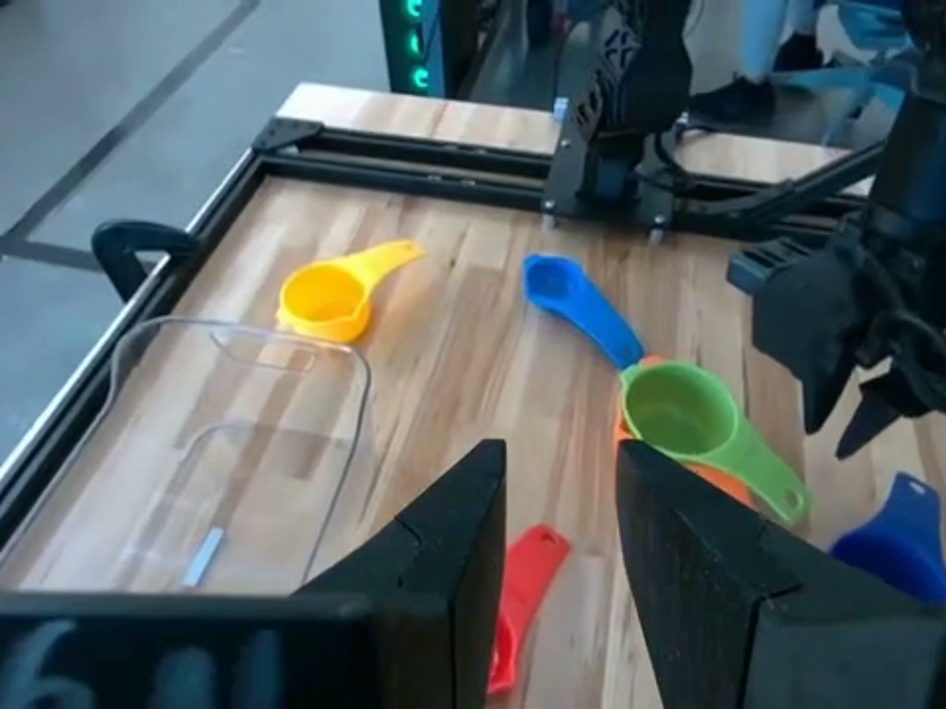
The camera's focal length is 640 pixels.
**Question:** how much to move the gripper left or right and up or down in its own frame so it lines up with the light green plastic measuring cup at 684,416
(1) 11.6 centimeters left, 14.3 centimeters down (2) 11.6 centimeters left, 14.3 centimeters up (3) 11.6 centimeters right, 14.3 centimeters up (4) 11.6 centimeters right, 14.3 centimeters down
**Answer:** (4)

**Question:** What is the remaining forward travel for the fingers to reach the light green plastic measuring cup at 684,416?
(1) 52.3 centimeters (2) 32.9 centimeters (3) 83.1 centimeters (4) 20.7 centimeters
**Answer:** (2)

